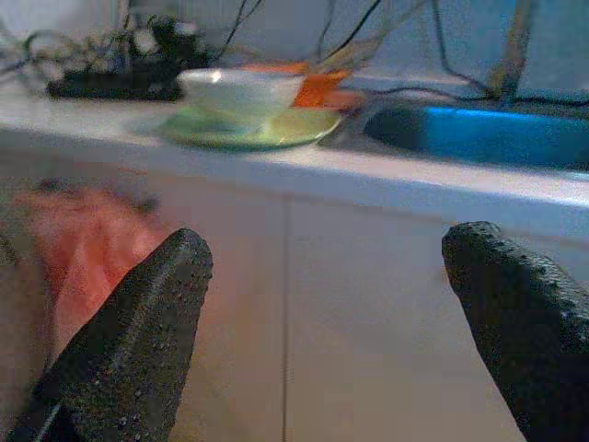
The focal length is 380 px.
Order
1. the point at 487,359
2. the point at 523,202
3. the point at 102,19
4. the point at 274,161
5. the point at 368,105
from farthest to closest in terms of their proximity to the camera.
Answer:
the point at 102,19 → the point at 368,105 → the point at 274,161 → the point at 523,202 → the point at 487,359

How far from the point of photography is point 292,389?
1.862 feet

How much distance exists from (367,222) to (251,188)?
131mm

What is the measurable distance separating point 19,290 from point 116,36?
639 mm

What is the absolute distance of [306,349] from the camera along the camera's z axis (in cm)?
51.2

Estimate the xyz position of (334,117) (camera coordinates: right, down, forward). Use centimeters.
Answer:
(5.0, -13.9, 50.3)

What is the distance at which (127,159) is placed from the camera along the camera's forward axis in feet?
1.48

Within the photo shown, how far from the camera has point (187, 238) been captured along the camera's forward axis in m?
0.10

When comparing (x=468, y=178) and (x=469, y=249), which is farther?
(x=468, y=178)

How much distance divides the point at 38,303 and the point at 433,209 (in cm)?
43.9

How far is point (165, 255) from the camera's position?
0.08 meters

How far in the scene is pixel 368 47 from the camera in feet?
2.52

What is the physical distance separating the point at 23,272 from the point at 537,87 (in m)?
0.90

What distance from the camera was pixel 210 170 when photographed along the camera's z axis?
41.8cm

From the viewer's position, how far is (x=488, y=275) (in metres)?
0.08

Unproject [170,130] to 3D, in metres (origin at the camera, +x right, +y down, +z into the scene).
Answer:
(-0.154, -0.110, 0.452)

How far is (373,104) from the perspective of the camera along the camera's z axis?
0.69 m

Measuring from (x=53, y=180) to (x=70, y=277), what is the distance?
0.610 feet

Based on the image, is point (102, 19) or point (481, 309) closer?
point (481, 309)

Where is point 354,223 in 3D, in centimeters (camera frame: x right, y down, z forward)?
(6.0, 0.3, 39.1)

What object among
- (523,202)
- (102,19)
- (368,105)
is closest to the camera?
(523,202)

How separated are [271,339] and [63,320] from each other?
0.848ft

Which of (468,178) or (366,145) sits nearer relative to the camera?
(468,178)
